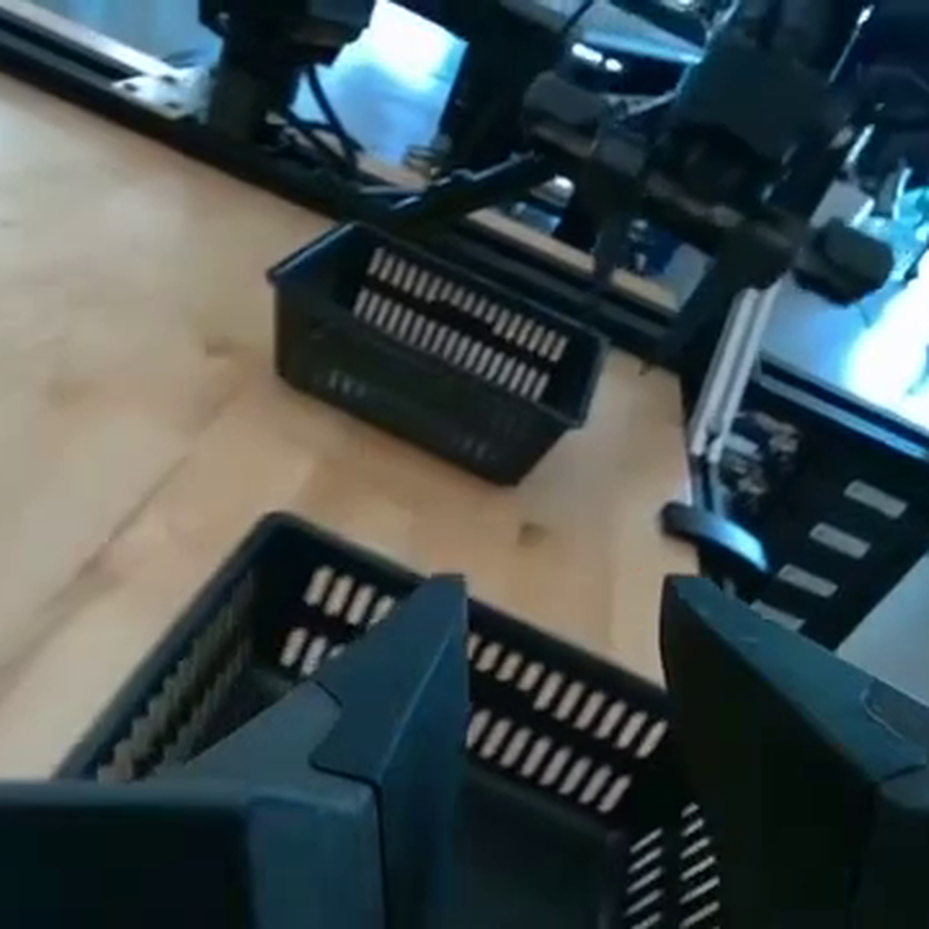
Query: Can you tell me the distance from the gripper's fingers to the black basket seen at (458, 331) (inches)? Tell me briefly.
Result: Looks like 15.0 inches.
